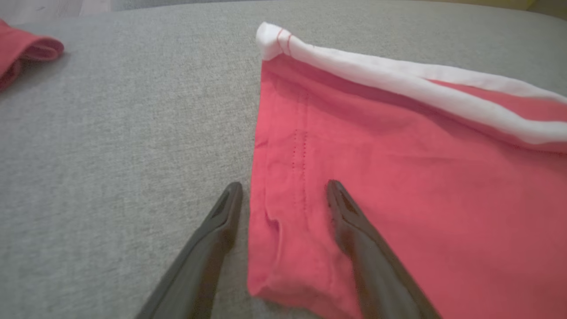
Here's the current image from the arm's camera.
How far does the spot at pixel x=208, y=248 lie from the point of view of this shot? Answer in a sentence.

From where the picture was taken, the spot at pixel x=208, y=248 is about 6.9 centimetres away.

What is the distance between the camera and the spot at pixel x=320, y=86? Answer in a sentence.

The photo places the spot at pixel x=320, y=86 at a depth of 12.3 centimetres.

What's the camera's distance to the spot at pixel x=264, y=243? Answer in a sentence.

The distance from the camera to the spot at pixel x=264, y=243 is 8.6 centimetres.

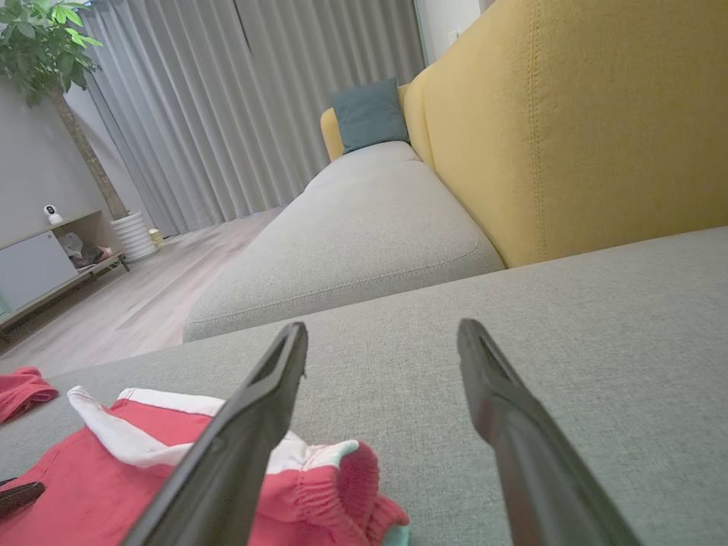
How far does the spot at pixel x=183, y=440 lie from the point of view of this shot? Answer in a sentence.

From where the picture was taken, the spot at pixel x=183, y=440 is about 24.8 centimetres away.

What is the distance between the camera and the spot at pixel x=77, y=362? Answer in a sentence.

The photo places the spot at pixel x=77, y=362 at a depth of 156.3 centimetres.

What's the camera's distance to the spot at pixel x=116, y=238? Answer in a sentence.

The distance from the camera to the spot at pixel x=116, y=238 is 303.9 centimetres.

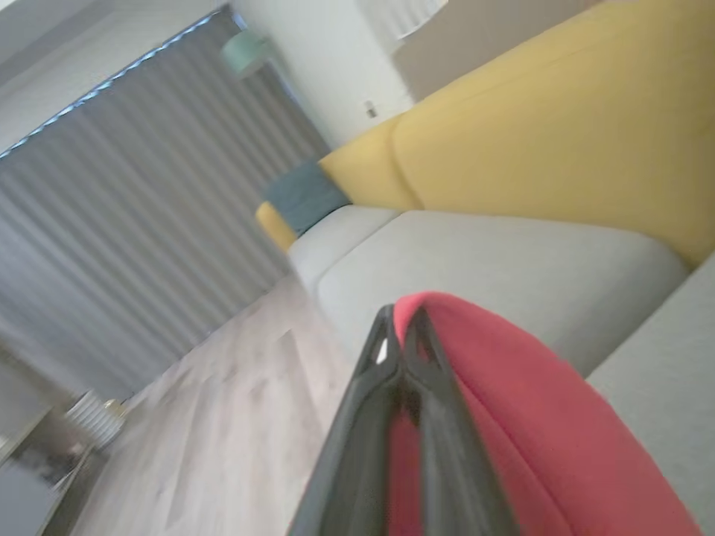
How far does the spot at pixel x=465, y=38 lie from the point of view of this shot? Answer in a sentence.

From where the picture was taken, the spot at pixel x=465, y=38 is about 119.8 centimetres away.

What is the distance between the camera and the spot at pixel x=344, y=115? Answer in a sentence.

The photo places the spot at pixel x=344, y=115 at a depth of 267.4 centimetres.

What's the camera's distance to the spot at pixel x=164, y=354? Answer in a sentence.

The distance from the camera to the spot at pixel x=164, y=354 is 351.1 centimetres.

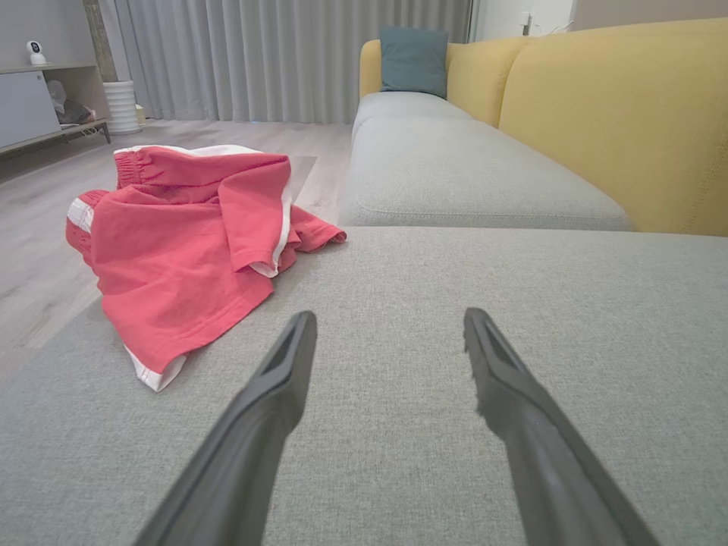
How far does the spot at pixel x=250, y=105 lie from the point of view of this shot? Answer in a sentence.

From where the picture was taken, the spot at pixel x=250, y=105 is about 358.8 centimetres away.

What is the distance between the camera and the spot at pixel x=36, y=220? Answer in a sentence.

The photo places the spot at pixel x=36, y=220 at a depth of 151.5 centimetres.

What's the camera's distance to the spot at pixel x=378, y=353? Answer in a sentence.

The distance from the camera to the spot at pixel x=378, y=353 is 27.3 centimetres.

